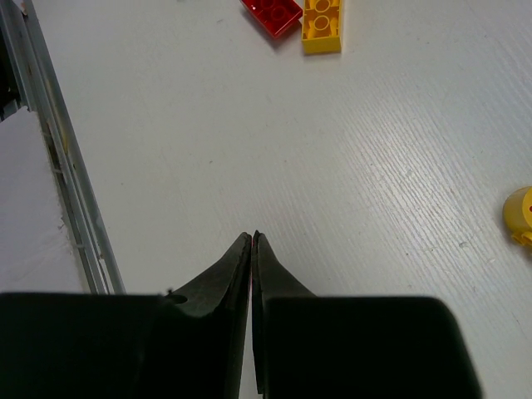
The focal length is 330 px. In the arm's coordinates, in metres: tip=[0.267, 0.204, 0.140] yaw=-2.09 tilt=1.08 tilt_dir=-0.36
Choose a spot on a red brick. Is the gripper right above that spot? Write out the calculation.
Red brick: at (273, 12)
Where the gripper would land: (302, 250)
Offset right in the picture ≈ -0.018 m
Offset up in the picture ≈ 0.205 m
Picture right, in the arm's axes = (cos(yaw), sin(yaw)) = (cos(-2.09), sin(-2.09)) = (-0.496, -0.868)
Picture up, in the arm's axes = (-sin(yaw), cos(yaw)) = (0.868, -0.496)
Move = offset right × picture right + offset up × picture up = -0.018 × (-0.496, -0.868) + 0.205 × (0.868, -0.496) = (0.187, -0.086) m
New position = tip + move = (0.267, 0.204) + (0.187, -0.086) = (0.454, 0.118) m
Length of the move = √(0.187² + (-0.086)²) = 0.206 m
Lined up (within 0.02 m)? 0.206 ≥ 0.02, so no
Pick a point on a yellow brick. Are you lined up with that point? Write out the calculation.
Yellow brick: at (321, 23)
Where the gripper would land: (302, 250)
Offset right in the picture ≈ 0.023 m
Offset up in the picture ≈ 0.189 m
Picture right, in the arm's axes = (cos(yaw), sin(yaw)) = (cos(-2.09), sin(-2.09)) = (-0.496, -0.868)
Picture up, in the arm's axes = (-sin(yaw), cos(yaw)) = (0.868, -0.496)
Move = offset right × picture right + offset up × picture up = 0.023 × (-0.496, -0.868) + 0.189 × (0.868, -0.496) = (0.153, -0.114) m
New position = tip + move = (0.267, 0.204) + (0.153, -0.114) = (0.420, 0.090) m
Length of the move = √(0.153² + (-0.114)²) = 0.191 m
Lined up (within 0.02 m)? 0.191 ≥ 0.02, so no
